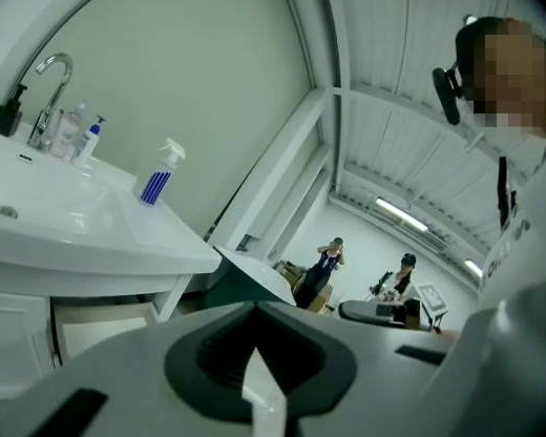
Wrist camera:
Depth estimate for the spot at pixel [277, 158], please. Tell me briefly.
That's 1.45 metres.
Estimate how far from the lens the blue-striped spray bottle located at [159, 174] is. Tell me briefly.
It's roughly 0.45 metres from the lens.
what is distance between the spot at pixel [288, 262] and the blue-striped spray bottle located at [159, 174]
Tell me briefly.
~2.99 metres
I need the actual distance from the spot at pixel [337, 164] to the spot at pixel [301, 148], not the on-screen one. Tell me briefly.
1.38 metres
How far off is the spot at pixel [301, 148] from whoever took this picture? Tell me briefly.
2.08 metres, roughly.
How big is the depth gap between the spot at pixel [337, 164] and the spot at pixel [161, 298]? Tell me briefly.
Estimated 2.73 metres.
